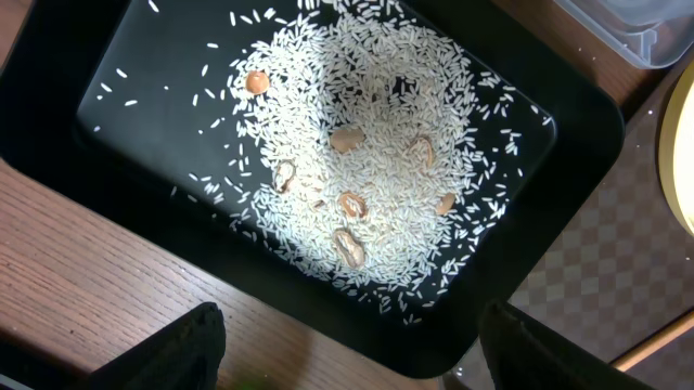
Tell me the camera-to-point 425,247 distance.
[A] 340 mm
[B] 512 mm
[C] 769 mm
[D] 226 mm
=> [D]
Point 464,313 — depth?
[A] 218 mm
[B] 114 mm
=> [A]
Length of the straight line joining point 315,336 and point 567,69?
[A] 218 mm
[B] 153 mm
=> [A]
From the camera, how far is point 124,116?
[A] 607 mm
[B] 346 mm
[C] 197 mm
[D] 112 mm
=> [C]
